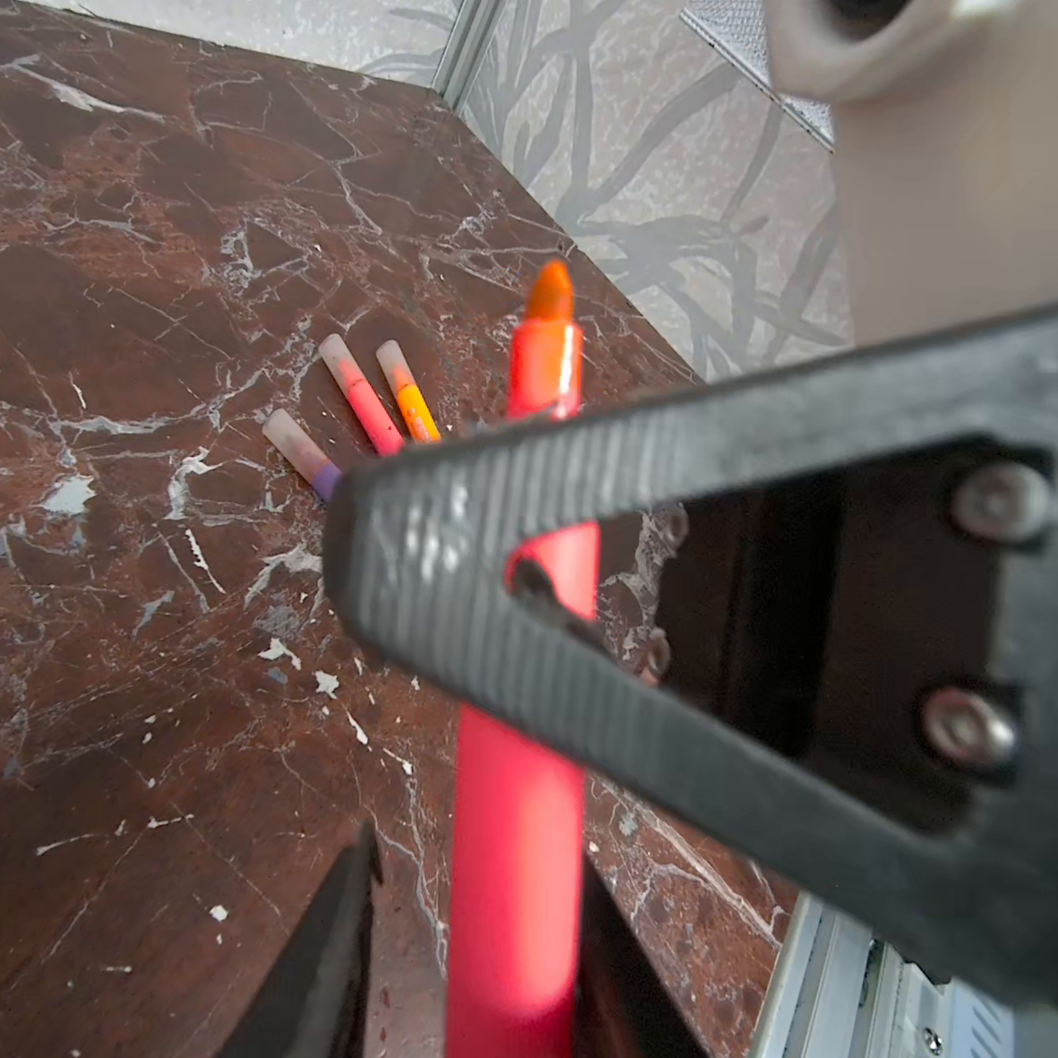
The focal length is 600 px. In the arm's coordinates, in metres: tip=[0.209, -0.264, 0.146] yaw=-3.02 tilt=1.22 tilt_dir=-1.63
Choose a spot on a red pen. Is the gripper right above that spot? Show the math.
Red pen: at (517, 983)
Where the gripper would land: (459, 884)
Gap right in the picture: about -0.005 m, ignoring height (the point only appears right of the landing spot because of the viewpoint)
Gap up in the picture: about -0.015 m
Picture right, in the arm's axes = (cos(yaw), sin(yaw)) = (cos(-3.02), sin(-3.02)) = (-0.993, -0.121)
Picture up, in the arm's axes = (-sin(yaw), cos(yaw)) = (0.121, -0.993)
Move = gap right * picture right + gap up * picture up = -0.005 * (-0.993, -0.121) + (-0.015) * (0.121, -0.993) = (0.003, 0.015) m
Target = tip + move = (0.209, -0.264) + (0.003, 0.015) = (0.212, -0.249) m
Length of the move = sqrt(0.003^2 + 0.015^2) = 0.015 m
Lined up (within 0.02 m)? 0.015 < 0.02, so yes
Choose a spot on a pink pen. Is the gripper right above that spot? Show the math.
Pink pen: at (368, 408)
Where the gripper would land: (459, 884)
Gap right in the picture: about 0.003 m
Gap up in the picture: about 0.247 m
Picture right, in the arm's axes = (cos(yaw), sin(yaw)) = (cos(-3.02), sin(-3.02)) = (-0.993, -0.121)
Picture up, in the arm's axes = (-sin(yaw), cos(yaw)) = (0.121, -0.993)
Move = gap right * picture right + gap up * picture up = 0.003 * (-0.993, -0.121) + 0.247 * (0.121, -0.993) = (0.027, -0.246) m
Target = tip + move = (0.209, -0.264) + (0.027, -0.246) = (0.236, -0.510) m
Length of the move = sqrt(0.027^2 + (-0.246)^2) = 0.247 m
Lined up (within 0.02 m)? 0.247 >= 0.02, so no
